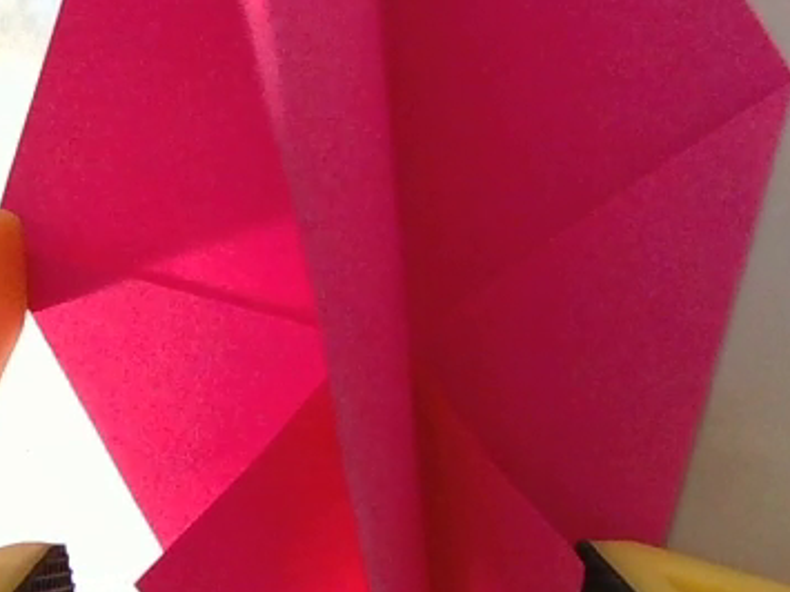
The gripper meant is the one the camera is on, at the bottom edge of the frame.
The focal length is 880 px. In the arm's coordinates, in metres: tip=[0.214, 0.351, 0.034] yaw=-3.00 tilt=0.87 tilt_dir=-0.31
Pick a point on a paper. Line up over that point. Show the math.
Paper: at (497, 90)
Spot straight below the gripper: (387, 556)
Offset right in the picture ≈ 0.009 m
Offset up in the picture ≈ 0.052 m
Picture right, in the arm's axes = (cos(yaw), sin(yaw)) = (cos(-3.00), sin(-3.00)) = (-0.990, -0.141)
Picture up, in the arm's axes = (-sin(yaw), cos(yaw)) = (0.141, -0.990)
Move = offset right × picture right + offset up × picture up = 0.009 × (-0.990, -0.141) + 0.052 × (0.141, -0.990) = (-0.002, -0.053) m
Goal = tip + move = (0.214, 0.351) + (-0.002, -0.053) = (0.212, 0.298) m
Length of the move = √((-0.002)² + (-0.053)²) = 0.053 m
Already lined up (within 0.02 m)? 0.053 ≥ 0.02, so no
